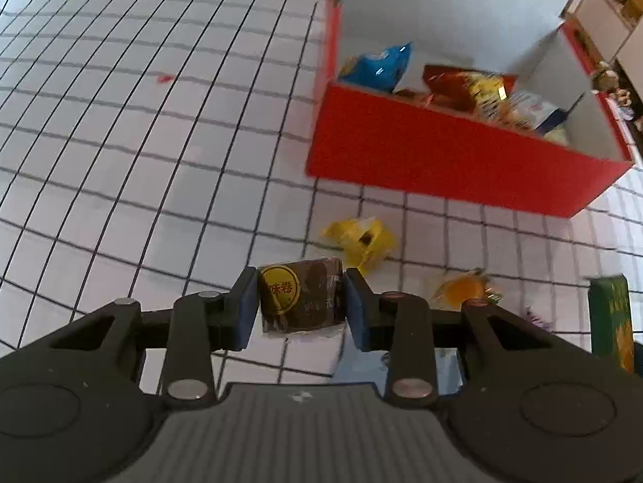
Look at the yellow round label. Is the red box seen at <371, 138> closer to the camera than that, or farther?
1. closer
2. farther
2. farther
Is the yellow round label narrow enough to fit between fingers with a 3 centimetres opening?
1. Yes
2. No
1. Yes
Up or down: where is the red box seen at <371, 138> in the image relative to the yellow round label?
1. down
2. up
2. up
